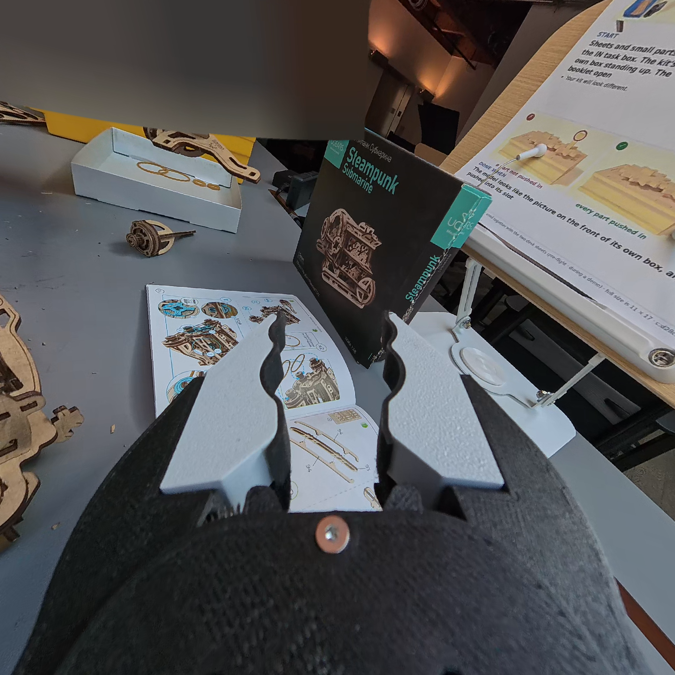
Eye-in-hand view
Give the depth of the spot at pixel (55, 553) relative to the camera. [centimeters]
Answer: 11.5
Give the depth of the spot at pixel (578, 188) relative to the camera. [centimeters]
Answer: 23.2
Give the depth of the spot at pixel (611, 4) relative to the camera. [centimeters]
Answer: 24.2
